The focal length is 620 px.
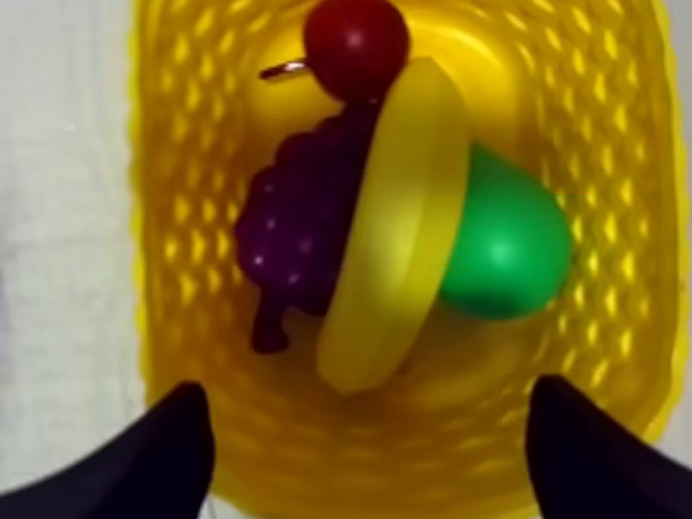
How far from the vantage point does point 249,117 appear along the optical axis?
27.0 cm

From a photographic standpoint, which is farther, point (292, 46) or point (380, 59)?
point (292, 46)

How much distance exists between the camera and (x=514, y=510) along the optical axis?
18.3 centimetres

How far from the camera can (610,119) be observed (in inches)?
8.69

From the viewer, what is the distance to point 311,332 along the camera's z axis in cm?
27.1

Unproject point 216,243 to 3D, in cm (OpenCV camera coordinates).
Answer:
(-4.9, -0.6, 23.1)

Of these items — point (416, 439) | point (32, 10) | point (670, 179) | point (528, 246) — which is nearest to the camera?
point (670, 179)

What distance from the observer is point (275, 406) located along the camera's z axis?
0.232 metres

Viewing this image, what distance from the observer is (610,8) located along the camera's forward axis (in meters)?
0.205

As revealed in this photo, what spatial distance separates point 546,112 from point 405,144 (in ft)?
0.345

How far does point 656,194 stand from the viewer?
0.199 meters

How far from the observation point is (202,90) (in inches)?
8.85

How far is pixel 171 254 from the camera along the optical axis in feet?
0.645

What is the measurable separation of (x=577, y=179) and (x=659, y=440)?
6.09 inches

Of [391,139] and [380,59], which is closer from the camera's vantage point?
[391,139]

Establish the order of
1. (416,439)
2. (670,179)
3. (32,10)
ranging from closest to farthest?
(670,179), (416,439), (32,10)

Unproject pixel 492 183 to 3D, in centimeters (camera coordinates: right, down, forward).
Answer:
(5.6, -2.9, 22.7)

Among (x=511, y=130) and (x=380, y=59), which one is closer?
(x=380, y=59)

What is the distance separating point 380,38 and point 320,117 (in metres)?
0.050

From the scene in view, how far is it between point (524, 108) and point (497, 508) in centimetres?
18.1

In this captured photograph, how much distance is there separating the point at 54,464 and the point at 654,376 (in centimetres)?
28.6

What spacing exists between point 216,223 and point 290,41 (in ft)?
0.316

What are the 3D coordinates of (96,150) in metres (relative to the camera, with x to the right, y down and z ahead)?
(-0.122, -0.053, 0.279)
